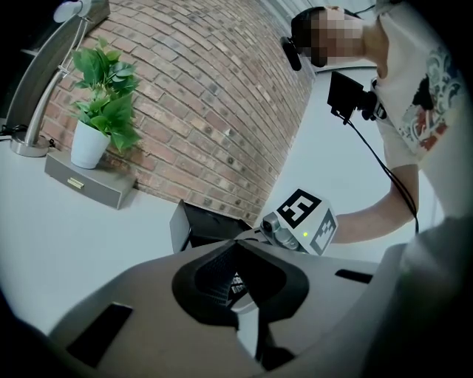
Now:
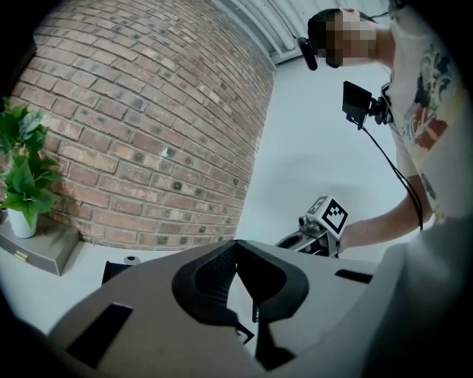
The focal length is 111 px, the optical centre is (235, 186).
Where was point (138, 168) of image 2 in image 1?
[206, 139]
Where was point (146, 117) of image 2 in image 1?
[218, 100]
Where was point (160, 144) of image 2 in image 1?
[225, 125]
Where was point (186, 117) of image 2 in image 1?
[246, 108]
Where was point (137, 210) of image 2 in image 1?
[197, 171]
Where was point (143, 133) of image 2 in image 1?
[214, 113]
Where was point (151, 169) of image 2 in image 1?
[216, 142]
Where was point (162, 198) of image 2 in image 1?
[217, 168]
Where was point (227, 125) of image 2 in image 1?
[272, 121]
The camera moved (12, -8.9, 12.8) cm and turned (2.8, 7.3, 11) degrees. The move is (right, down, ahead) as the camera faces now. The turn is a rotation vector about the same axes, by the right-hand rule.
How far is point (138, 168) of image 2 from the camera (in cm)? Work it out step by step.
Same point in image 1: (206, 139)
Lens distortion: too large to triangulate
Depth by eye ≈ 31.6 cm
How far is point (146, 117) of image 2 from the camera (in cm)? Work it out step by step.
Same point in image 1: (218, 100)
Lens distortion: too large to triangulate
Depth by eye ≈ 30.1 cm
